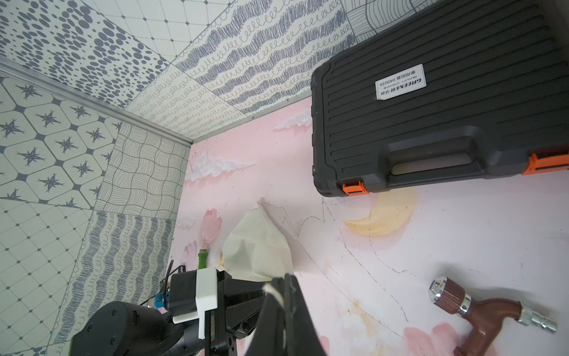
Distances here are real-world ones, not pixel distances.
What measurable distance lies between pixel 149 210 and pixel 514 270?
99.6 centimetres

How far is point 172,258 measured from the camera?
762mm

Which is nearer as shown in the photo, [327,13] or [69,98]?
[327,13]

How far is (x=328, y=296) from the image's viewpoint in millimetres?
386

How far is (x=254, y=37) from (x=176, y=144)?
668mm

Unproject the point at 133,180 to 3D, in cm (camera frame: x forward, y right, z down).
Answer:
(76.9, -57.6, 2.6)

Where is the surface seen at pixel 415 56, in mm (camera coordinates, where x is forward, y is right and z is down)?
(323, 217, -178)

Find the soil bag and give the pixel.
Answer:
[257,246]

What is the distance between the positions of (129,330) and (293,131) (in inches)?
18.64

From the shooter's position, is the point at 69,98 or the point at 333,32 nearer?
the point at 333,32

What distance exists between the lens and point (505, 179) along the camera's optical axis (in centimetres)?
28.2

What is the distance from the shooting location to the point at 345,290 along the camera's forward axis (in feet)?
1.216

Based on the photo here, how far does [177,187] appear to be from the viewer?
0.902 m

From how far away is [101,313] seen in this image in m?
0.229

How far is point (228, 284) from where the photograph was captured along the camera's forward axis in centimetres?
27.6

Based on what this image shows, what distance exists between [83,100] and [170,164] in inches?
13.36

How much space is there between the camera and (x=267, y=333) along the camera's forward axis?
62 mm

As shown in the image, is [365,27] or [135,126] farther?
[135,126]
